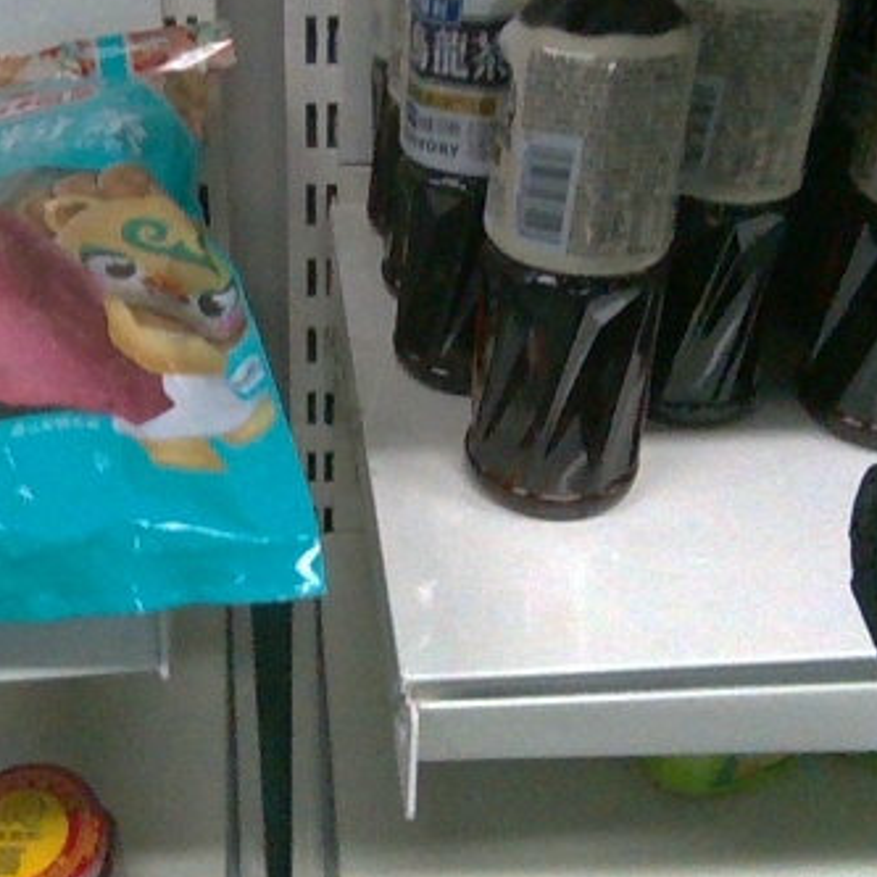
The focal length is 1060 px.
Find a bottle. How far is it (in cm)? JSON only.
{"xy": [599, 51], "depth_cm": 30.1}
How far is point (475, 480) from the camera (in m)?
0.397
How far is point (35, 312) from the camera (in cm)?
32.0
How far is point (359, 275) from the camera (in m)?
0.542
